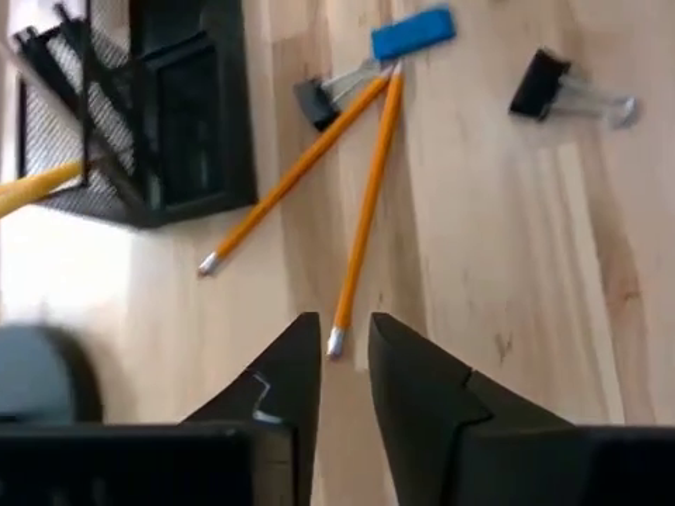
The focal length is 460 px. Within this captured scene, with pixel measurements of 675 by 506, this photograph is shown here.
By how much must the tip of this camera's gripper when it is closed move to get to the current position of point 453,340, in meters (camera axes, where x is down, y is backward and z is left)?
(0.029, -0.148, -0.061)

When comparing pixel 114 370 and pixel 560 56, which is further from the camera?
pixel 114 370

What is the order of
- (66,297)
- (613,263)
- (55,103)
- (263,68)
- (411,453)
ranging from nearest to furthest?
(411,453) → (613,263) → (55,103) → (263,68) → (66,297)

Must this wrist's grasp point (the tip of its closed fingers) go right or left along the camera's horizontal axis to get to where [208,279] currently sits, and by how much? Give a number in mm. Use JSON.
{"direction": "left", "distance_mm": 95}

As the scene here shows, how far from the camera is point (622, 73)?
249mm

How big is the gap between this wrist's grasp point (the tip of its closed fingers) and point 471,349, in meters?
0.164

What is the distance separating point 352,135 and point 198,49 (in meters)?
0.132

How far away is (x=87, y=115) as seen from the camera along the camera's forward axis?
245 mm

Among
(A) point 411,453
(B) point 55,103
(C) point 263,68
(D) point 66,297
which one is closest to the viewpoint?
(A) point 411,453

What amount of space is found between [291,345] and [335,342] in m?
0.194

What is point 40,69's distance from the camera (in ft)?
0.896

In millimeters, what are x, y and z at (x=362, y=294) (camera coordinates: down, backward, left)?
(25, -279, -14)

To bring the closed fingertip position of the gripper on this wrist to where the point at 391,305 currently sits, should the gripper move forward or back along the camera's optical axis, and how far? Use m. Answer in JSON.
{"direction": "forward", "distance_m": 0.163}

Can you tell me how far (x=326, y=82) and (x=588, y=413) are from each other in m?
0.248

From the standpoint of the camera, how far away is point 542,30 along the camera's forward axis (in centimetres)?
26.7

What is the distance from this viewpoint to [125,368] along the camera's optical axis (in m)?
0.332

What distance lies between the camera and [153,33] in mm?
367

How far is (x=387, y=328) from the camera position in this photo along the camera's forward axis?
0.096 meters

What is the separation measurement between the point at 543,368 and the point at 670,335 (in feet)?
0.192

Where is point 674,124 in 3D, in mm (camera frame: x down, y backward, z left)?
(-65, -238, -169)

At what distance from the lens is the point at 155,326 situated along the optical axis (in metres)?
0.329

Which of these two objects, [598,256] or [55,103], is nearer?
[598,256]

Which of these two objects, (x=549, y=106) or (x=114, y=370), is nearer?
(x=549, y=106)

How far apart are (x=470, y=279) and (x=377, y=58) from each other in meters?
0.152

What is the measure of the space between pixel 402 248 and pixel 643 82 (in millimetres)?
151

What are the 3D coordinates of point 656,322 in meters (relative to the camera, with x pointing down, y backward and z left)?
(0.034, -0.228, -0.154)

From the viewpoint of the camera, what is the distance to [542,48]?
0.265 m
